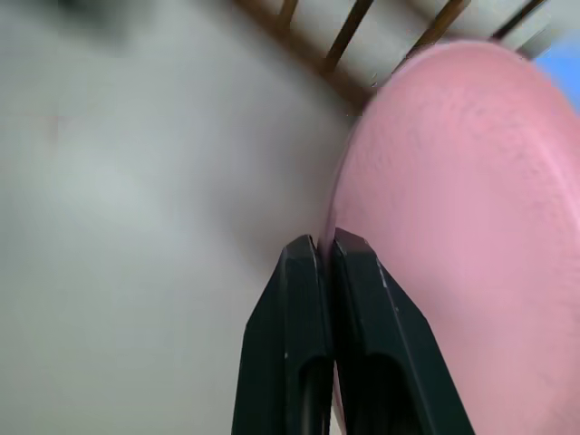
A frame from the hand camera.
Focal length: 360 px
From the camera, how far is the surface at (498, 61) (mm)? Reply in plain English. It's roughly 155 mm from the lens.
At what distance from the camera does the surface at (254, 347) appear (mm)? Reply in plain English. It's roughly 63 mm from the lens.
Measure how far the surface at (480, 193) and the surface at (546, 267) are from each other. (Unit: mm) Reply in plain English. Best guess: 51 mm.
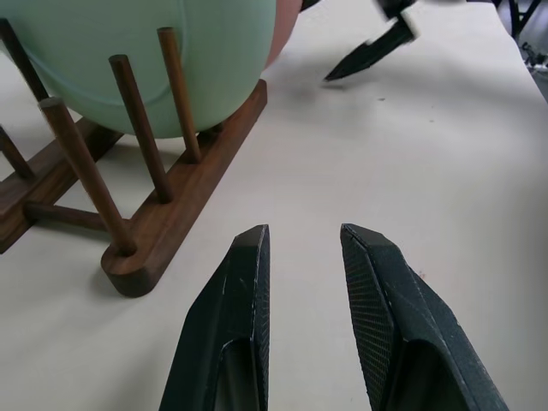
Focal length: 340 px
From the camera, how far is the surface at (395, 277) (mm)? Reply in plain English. It's roughly 70 mm from the lens.
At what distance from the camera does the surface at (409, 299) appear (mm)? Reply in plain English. It's roughly 65 mm from the lens.
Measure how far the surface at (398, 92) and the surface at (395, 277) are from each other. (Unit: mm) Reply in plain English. Best guess: 292 mm.
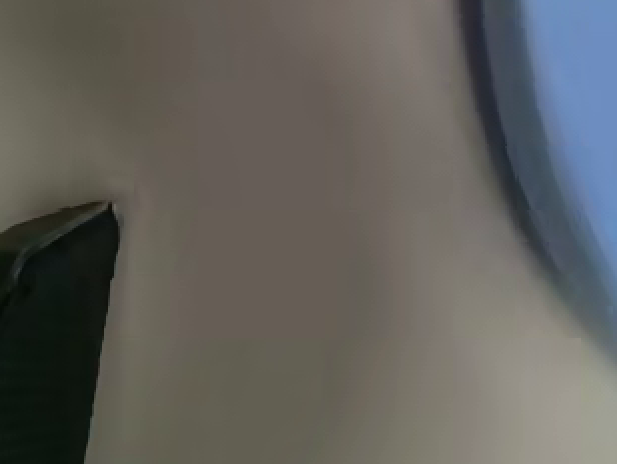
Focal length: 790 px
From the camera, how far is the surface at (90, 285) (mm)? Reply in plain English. It's roughly 89 mm from the lens.
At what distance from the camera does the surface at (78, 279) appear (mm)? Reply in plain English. It's roughly 86 mm from the lens.
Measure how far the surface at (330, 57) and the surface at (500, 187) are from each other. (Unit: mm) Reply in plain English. Best guess: 44 mm.
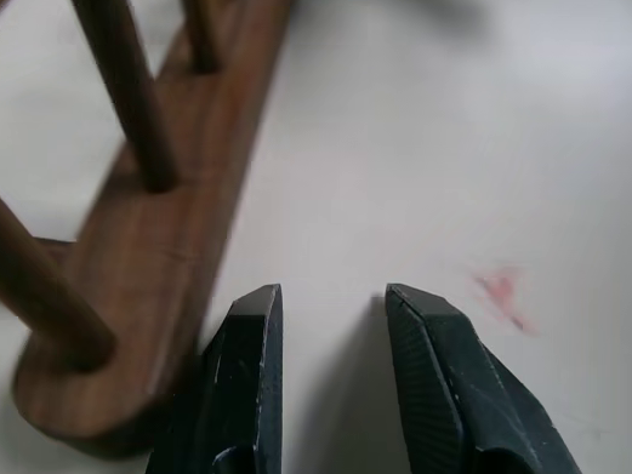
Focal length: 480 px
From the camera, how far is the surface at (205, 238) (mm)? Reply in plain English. It's roughly 93 mm from the lens.
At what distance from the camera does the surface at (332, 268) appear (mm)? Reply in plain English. It's roughly 113 mm from the lens.
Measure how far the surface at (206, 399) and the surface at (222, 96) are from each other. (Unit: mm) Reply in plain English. Best guess: 80 mm.
